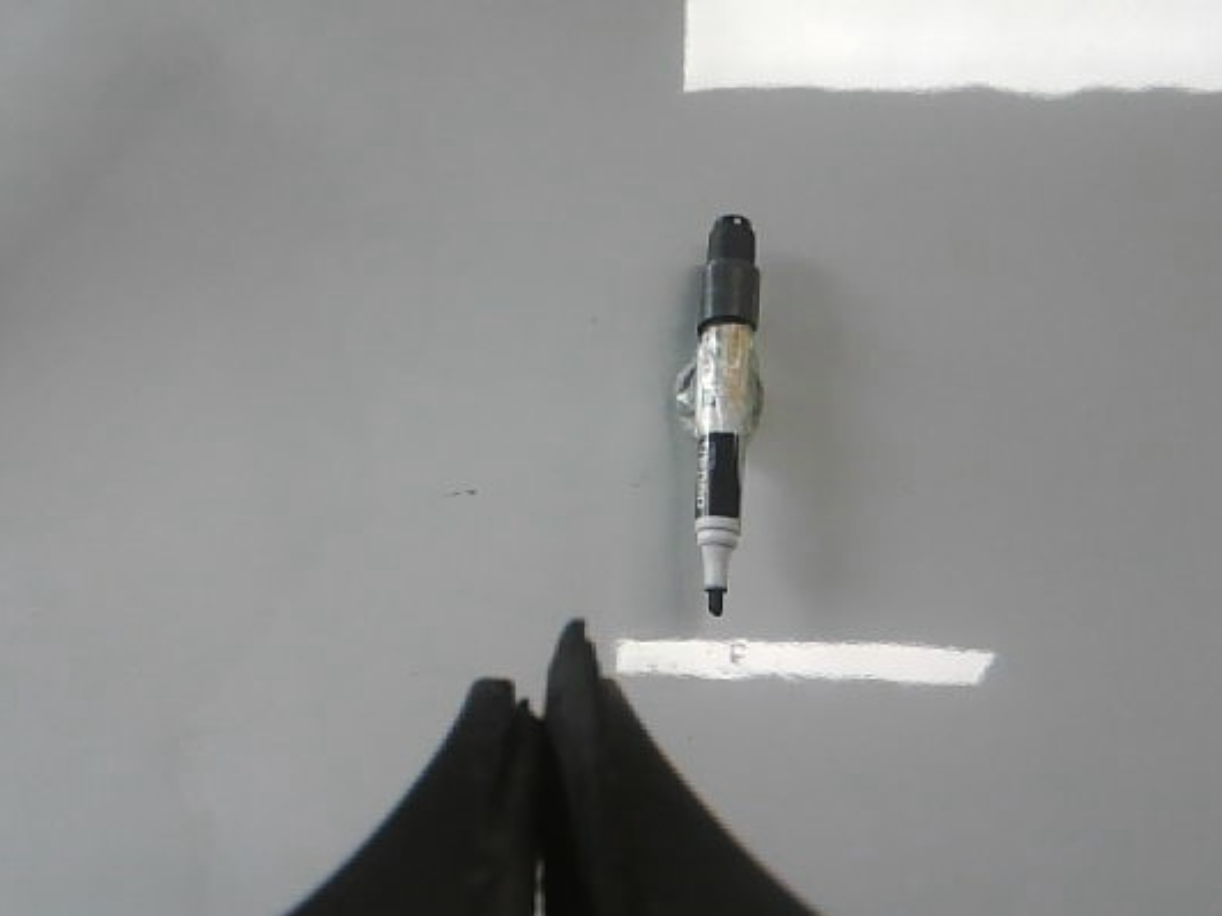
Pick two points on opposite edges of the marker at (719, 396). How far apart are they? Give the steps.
True span ≈ 13.6 cm
Edge pixels: (719, 219), (719, 615)
Span in pixels = 615 − 219 = 396 px
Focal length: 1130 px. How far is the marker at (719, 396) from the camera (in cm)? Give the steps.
Distance = focal length × true span / span in pixels = 1130 × 13.6 / 396 = 38.8 cm
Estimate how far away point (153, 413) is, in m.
0.388
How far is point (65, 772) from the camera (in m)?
0.362
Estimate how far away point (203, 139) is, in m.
0.410
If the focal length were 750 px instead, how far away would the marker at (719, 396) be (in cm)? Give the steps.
Distance = focal length × true span / span in pixels = 750 × 13.6 / 396 = 25.8 cm
